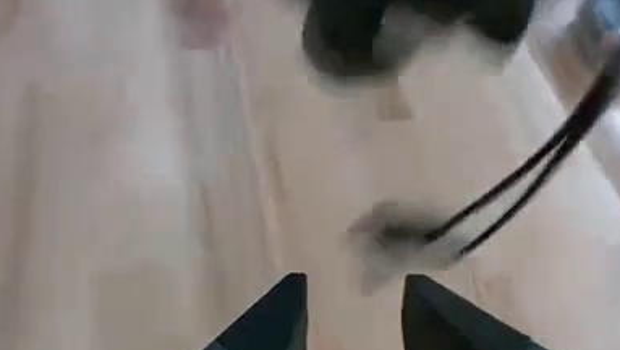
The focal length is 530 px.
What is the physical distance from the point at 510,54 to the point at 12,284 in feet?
1.06

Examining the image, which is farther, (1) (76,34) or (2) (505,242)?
(1) (76,34)

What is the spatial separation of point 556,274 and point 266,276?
0.15 meters

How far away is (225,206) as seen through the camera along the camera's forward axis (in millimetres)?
282

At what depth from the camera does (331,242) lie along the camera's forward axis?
0.885 ft

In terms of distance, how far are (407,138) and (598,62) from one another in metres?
0.14

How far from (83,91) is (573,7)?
1.125ft

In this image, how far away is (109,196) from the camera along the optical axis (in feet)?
0.94

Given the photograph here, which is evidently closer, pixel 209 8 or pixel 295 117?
pixel 295 117

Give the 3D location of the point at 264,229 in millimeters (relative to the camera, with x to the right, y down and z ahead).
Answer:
(-23, 29, 274)

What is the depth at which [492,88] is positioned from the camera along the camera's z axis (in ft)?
1.10

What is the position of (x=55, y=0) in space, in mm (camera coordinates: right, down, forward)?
(-184, -125, 391)

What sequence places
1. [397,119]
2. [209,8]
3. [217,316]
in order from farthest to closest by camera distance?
[209,8] → [397,119] → [217,316]

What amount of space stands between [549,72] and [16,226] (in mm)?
330

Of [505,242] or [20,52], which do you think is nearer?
[505,242]

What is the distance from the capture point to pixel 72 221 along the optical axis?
27.6 centimetres

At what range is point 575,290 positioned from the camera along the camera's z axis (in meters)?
0.25

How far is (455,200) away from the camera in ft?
0.94

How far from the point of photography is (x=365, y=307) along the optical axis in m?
0.25

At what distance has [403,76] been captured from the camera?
0.34 meters

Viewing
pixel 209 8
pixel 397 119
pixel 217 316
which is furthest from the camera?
pixel 209 8

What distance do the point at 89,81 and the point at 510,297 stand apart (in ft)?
0.92

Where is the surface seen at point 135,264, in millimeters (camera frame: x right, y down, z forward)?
(-87, 45, 261)
